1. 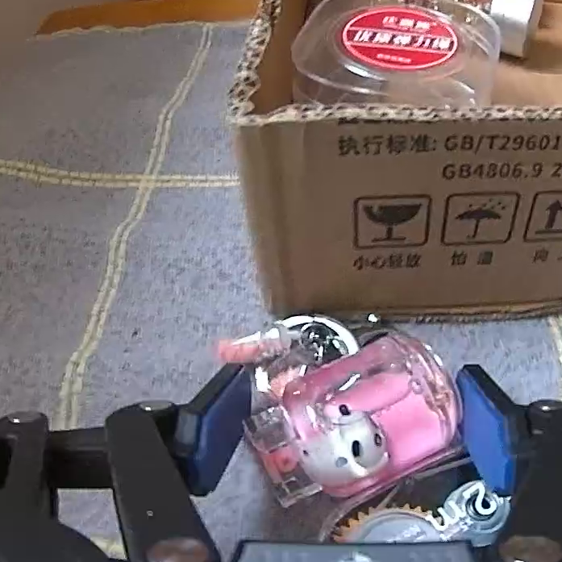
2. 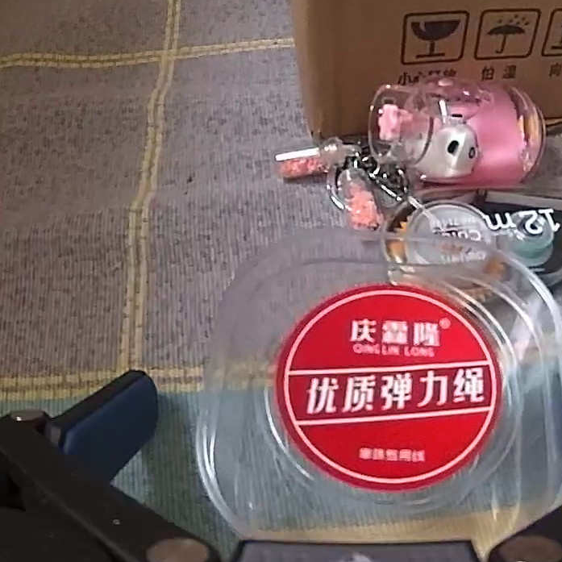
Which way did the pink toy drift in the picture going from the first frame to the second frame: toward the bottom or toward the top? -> toward the top
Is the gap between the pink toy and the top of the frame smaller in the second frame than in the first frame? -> yes
